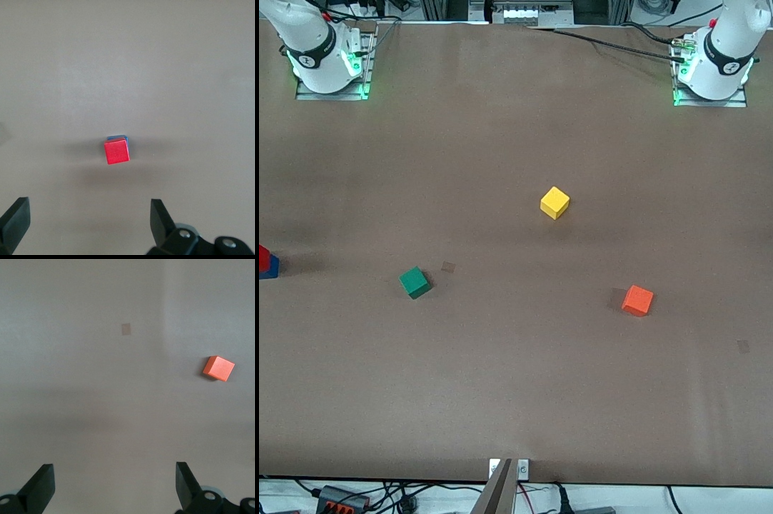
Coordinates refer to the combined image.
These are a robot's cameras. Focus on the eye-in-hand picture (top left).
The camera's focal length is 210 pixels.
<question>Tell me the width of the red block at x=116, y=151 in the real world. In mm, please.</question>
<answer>50</answer>
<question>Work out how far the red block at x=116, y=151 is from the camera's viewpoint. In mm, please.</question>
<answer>451</answer>
